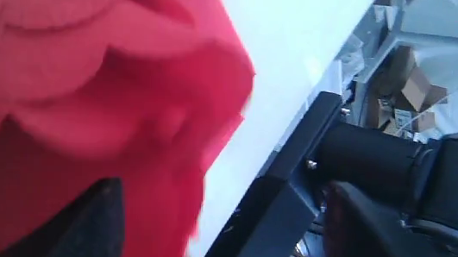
Looking down the gripper's axis, how far ahead of the tips is the red cloth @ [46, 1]? Answer in cm. Leave out the unit.
=> 8.8
For a straight-on approach to the red cloth, what lateral and vertical repositioning does the gripper need first? Answer in cm. Leave out the unit. Count right and up as positive.
=> (-8.0, +4.6)
